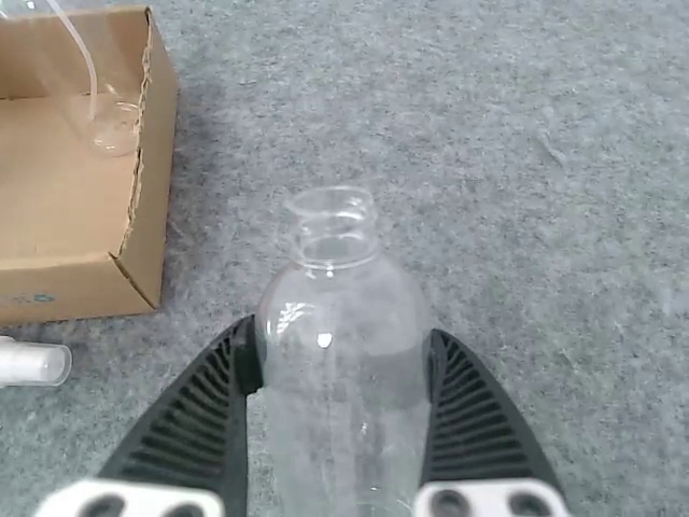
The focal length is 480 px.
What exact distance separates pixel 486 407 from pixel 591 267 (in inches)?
6.57

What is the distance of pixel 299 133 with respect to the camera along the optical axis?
28.2 cm

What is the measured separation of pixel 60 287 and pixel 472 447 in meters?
0.177

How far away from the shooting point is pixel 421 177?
0.871ft

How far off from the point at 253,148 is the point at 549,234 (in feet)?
0.549

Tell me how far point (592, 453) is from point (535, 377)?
1.41 inches

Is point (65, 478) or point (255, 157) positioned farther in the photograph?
point (255, 157)

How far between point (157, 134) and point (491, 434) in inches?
8.61

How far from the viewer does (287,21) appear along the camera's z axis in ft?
1.083

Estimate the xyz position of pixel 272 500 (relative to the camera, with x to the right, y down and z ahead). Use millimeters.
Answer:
(-32, 94, 191)

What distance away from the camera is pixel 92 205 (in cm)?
26.1

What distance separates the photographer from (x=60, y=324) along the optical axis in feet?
0.746

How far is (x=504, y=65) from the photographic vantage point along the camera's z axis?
0.306m

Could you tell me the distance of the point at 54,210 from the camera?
0.260m

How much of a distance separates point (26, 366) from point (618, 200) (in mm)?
289

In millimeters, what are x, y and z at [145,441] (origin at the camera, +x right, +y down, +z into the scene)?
(-38, 33, 88)

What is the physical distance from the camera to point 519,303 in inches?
9.04

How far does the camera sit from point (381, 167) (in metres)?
0.269

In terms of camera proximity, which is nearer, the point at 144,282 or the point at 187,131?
the point at 144,282

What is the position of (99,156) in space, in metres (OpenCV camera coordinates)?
(-0.144, -0.058, 0.276)
